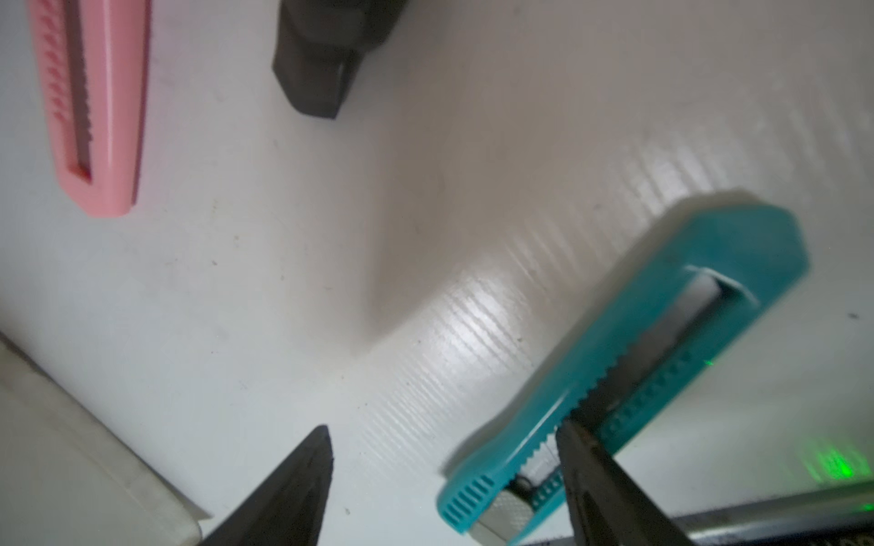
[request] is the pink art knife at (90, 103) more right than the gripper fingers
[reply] no
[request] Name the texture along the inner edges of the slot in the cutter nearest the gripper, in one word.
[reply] Serrated
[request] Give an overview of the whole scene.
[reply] A teal utility knife lies diagonally on a glossy pale surface, close to the dark gripper fingers at the bottom. Part of a similar pink knife and a black object show at the top left, and a pale item sits at the lower left. A green light glows at the lower right, near a dark edge.
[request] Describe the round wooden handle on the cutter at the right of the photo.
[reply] That cutter has no round wooden handle; its body is flat, angular and teal.
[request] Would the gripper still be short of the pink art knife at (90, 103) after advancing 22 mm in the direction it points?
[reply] yes
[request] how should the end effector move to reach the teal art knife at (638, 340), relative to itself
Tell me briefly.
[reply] 56 mm right, 32 mm up and 7 mm forward from the fingertips.
